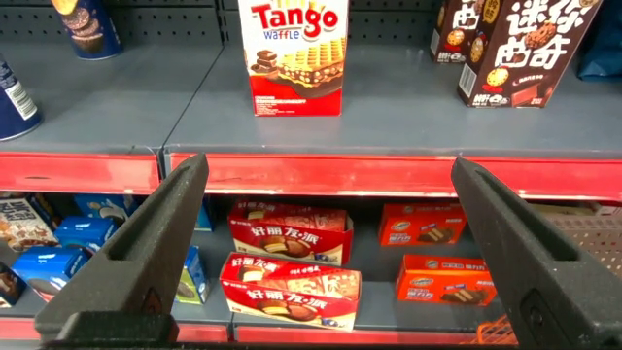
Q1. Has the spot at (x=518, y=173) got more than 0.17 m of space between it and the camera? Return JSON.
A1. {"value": true}

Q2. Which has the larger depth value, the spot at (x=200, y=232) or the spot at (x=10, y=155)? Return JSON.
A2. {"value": "spot at (x=200, y=232)"}

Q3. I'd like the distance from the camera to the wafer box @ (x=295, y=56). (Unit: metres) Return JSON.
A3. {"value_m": 0.286}

